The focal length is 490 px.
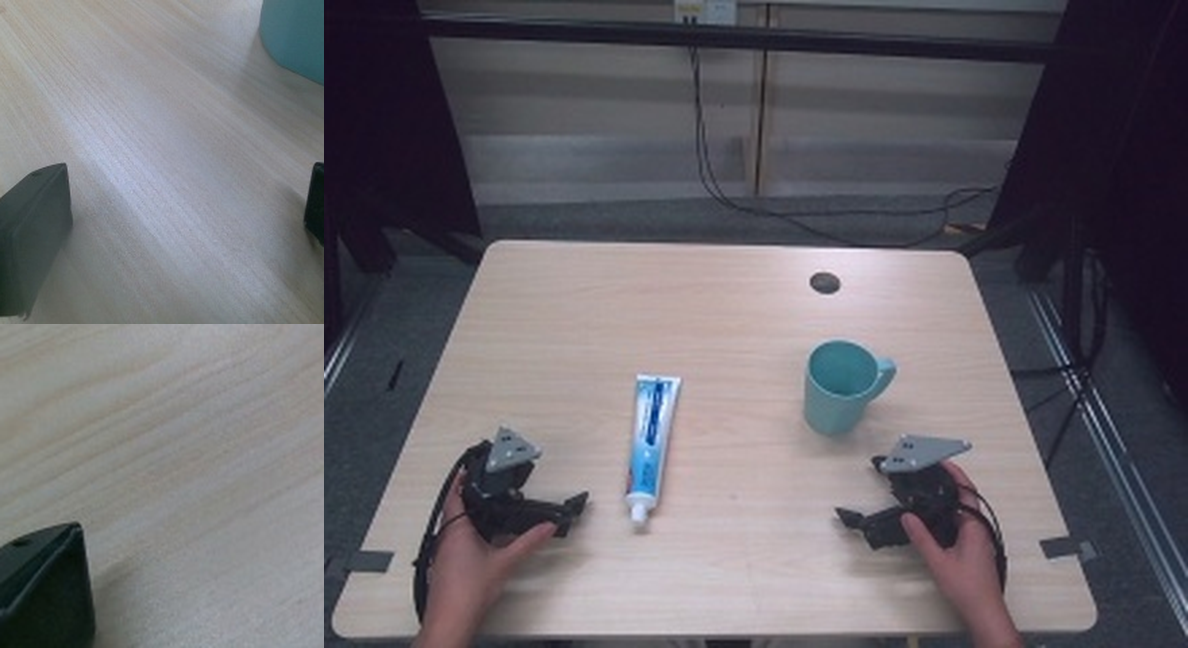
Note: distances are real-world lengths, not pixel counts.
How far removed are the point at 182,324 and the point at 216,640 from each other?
8.8 cm

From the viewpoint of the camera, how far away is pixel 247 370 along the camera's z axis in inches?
5.09

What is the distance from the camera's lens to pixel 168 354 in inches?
5.41

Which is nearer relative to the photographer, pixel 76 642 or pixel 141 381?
pixel 76 642

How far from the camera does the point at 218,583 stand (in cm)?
10.3

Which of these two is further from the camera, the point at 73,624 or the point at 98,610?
the point at 98,610

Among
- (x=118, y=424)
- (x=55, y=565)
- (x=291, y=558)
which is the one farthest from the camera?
(x=118, y=424)

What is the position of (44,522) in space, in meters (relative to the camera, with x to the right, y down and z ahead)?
(-0.025, 0.008, 0.119)

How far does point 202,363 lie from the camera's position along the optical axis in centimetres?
13.3

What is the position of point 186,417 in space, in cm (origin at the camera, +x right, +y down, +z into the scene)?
(0.7, -1.7, 12.6)

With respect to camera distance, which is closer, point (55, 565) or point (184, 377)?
point (55, 565)

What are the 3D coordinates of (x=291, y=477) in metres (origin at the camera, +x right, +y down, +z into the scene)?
(0.030, -0.002, 0.111)

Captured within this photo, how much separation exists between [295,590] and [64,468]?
0.062m

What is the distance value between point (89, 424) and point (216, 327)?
0.044m

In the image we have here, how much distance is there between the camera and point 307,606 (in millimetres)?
96

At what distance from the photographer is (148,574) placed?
0.352 ft

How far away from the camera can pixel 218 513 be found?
111mm

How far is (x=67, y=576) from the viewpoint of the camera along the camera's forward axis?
0.084 m

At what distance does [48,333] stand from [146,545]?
0.237 feet

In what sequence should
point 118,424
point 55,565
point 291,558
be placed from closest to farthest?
1. point 55,565
2. point 291,558
3. point 118,424

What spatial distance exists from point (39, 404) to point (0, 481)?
2.3 cm

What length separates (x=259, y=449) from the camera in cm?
11.7
